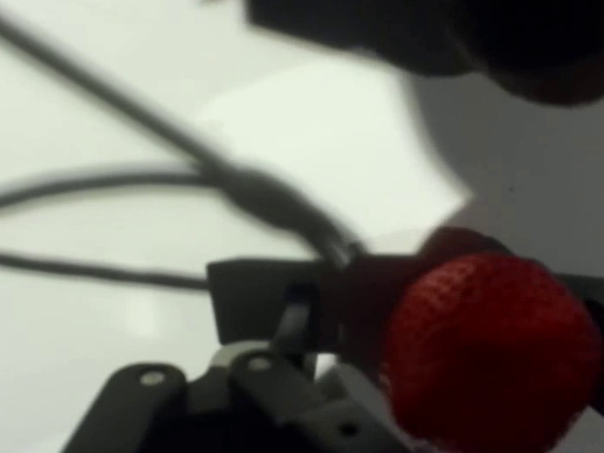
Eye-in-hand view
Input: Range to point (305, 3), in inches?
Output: 4.9 in
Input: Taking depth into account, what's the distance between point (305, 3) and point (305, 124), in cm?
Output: 2.6 cm
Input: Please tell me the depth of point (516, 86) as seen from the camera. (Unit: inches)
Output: 5.0 in
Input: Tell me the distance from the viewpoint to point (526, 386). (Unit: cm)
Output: 12.5 cm
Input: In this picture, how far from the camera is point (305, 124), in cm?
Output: 13.8 cm
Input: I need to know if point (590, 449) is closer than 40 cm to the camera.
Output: Yes
